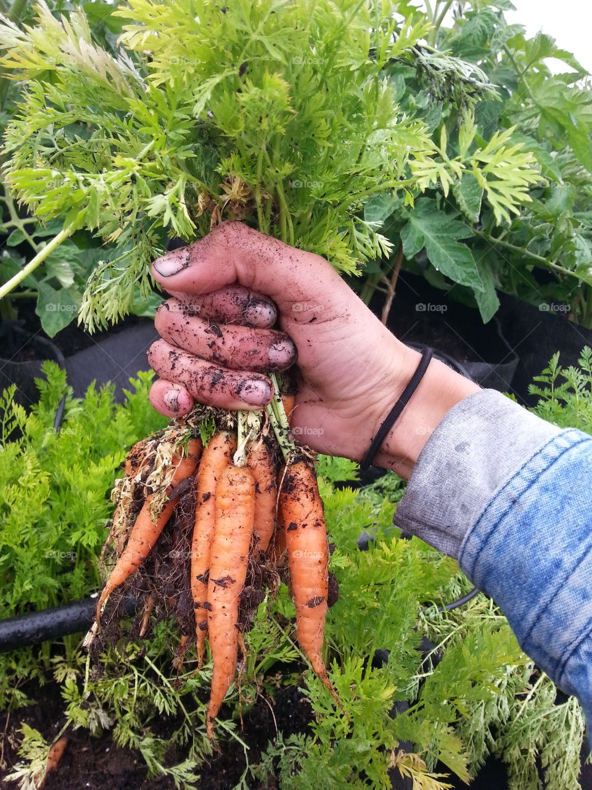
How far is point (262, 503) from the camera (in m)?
0.31
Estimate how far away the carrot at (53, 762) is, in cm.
34.3
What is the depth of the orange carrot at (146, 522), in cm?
32.2
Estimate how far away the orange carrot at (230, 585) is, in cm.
30.0
